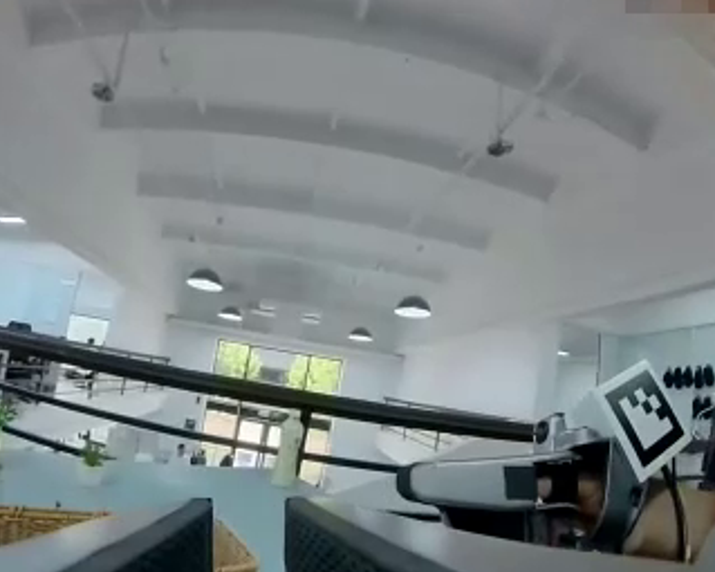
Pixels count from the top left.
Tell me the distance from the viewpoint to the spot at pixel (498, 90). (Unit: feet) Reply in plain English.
The estimated depth of the spot at pixel (498, 90) from the camera is 9.5 feet.

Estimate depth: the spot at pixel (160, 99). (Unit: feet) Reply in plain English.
From the lens, the spot at pixel (160, 99) is about 9.8 feet away.

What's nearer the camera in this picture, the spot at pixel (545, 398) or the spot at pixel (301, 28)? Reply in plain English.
Of the spot at pixel (545, 398) and the spot at pixel (301, 28), the shallower in depth is the spot at pixel (301, 28).

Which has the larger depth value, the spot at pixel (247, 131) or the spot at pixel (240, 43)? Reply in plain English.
Of the spot at pixel (247, 131) and the spot at pixel (240, 43), the camera is farther from the spot at pixel (247, 131).

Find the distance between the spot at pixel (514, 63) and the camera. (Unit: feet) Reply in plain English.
The spot at pixel (514, 63) sits 8.4 feet from the camera.

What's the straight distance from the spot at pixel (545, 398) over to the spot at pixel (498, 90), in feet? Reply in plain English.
From the spot at pixel (545, 398) to the spot at pixel (498, 90) it is 11.0 feet.

